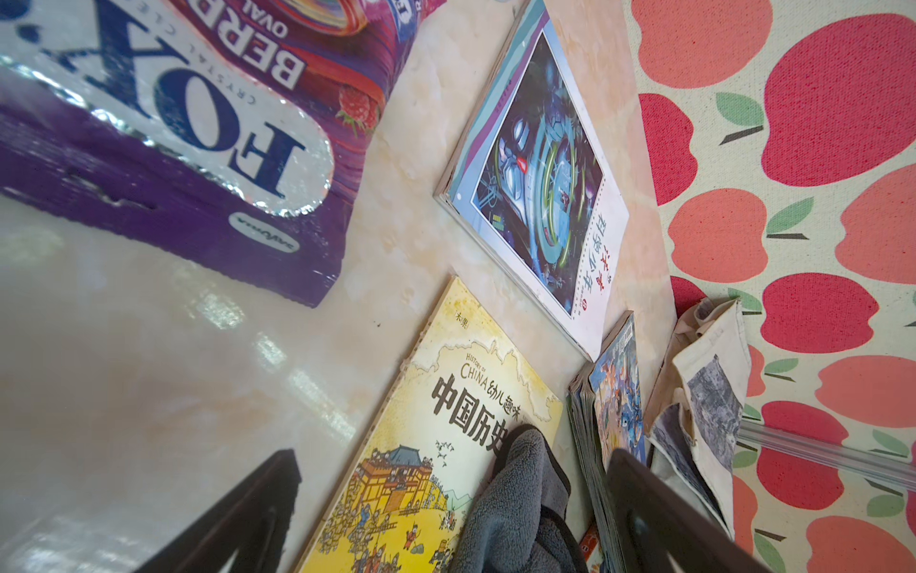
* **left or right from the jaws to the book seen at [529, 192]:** right
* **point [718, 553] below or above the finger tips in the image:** below
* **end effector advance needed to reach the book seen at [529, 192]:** 19.2 centimeters
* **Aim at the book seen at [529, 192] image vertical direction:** up
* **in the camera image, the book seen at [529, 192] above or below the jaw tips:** above
